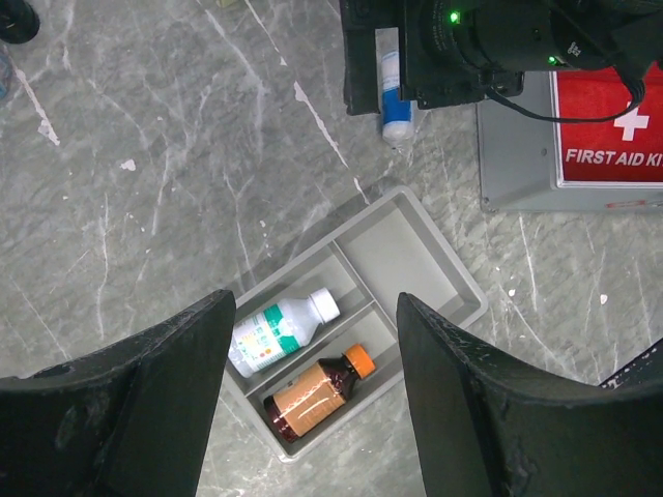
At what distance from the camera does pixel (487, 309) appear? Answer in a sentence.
Pixel (487, 309) appears at a camera distance of 415 mm.
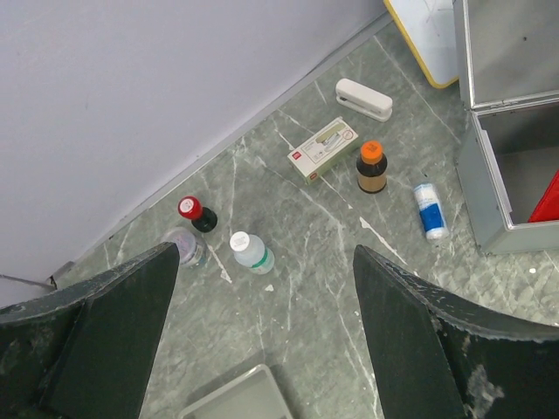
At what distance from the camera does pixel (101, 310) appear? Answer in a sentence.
Pixel (101, 310) appears at a camera distance of 92 mm.
